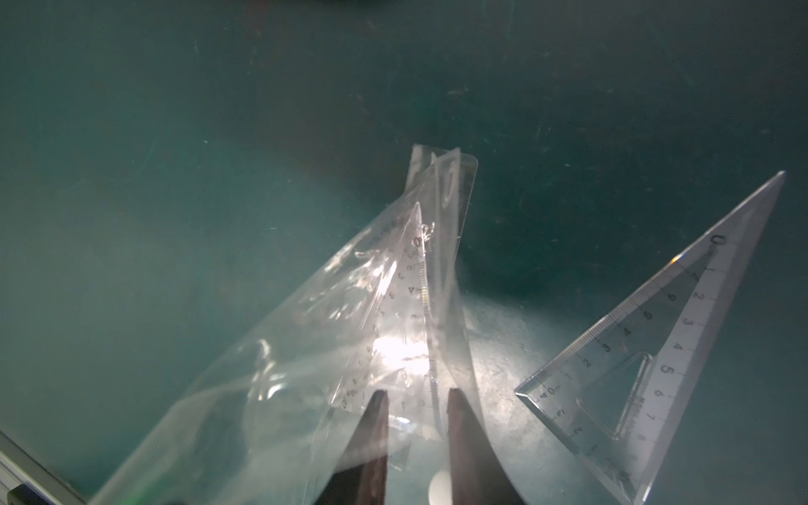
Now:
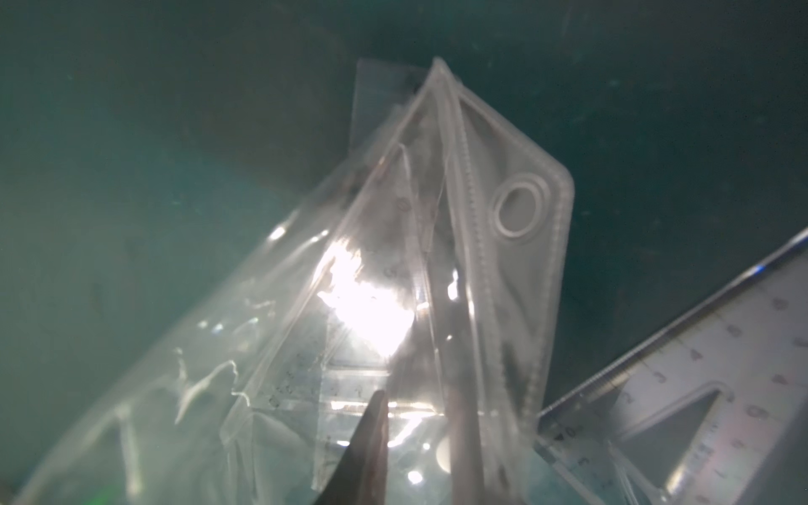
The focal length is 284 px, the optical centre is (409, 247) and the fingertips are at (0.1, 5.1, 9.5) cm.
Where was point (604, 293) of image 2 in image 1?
[568, 291]
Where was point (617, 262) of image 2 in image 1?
[574, 271]
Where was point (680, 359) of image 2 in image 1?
[618, 335]
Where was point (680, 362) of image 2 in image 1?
[618, 337]
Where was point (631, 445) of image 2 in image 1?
[592, 398]
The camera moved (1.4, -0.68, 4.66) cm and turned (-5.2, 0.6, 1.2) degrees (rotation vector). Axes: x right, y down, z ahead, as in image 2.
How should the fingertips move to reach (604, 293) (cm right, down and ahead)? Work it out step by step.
Same point in image 1: (568, 291)
Lens distortion: small
Without the rotation = (568, 291) rotated by (5.2, -0.6, -1.2) degrees = (563, 261)
Parallax in x = 563 − 604 = -41 px
Pixels from centre = 563 − 409 = 154 px
Depth = (focal length × move right − pixels from centre × move ahead) / parallax = (284 × 1.4 − 154 × 4.66) / (-41) = (397.6 − 717.64) / (-41) = -320.04 / (-41) = 7.8 cm
Right of the camera = (x − centre x) × depth / focal length = (604 − 409) × 7.8 / 284 = 5.4 cm
Down from the camera = (y − centre y) × depth / focal length = (293 − 247) × 7.8 / 284 = 1.3 cm
Offset = (right, down, depth) − fingertips = (5.4, 1.3, 7.8) − (0.1, 5.1, 9.5) = (5.3, -3.8, -1.7) cm
Would the fingertips close on that exact spot? no
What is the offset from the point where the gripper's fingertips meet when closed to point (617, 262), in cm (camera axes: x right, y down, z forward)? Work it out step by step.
Same point in image 1: (574, 271)
Lens distortion: small
Without the rotation = (574, 271) rotated by (5.2, -0.6, -1.2) degrees = (570, 242)
Parallax in x = 570 − 617 = -47 px
Pixels from centre = 570 − 409 = 161 px
Depth = (focal length × move right − pixels from centre × move ahead) / parallax = (284 × 1.4 − 161 × 4.66) / (-47) = (397.6 − 750.26) / (-47) = -352.66 / (-47) = 7.5 cm
Right of the camera = (x − centre x) × depth / focal length = (617 − 409) × 7.5 / 284 = 5.5 cm
Down from the camera = (y − centre y) × depth / focal length = (262 − 247) × 7.5 / 284 = 0.4 cm
Offset = (right, down, depth) − fingertips = (5.5, 0.4, 7.5) − (0.1, 5.1, 9.5) = (5.4, -4.7, -2.0) cm
Would the fingertips close on that exact spot? no
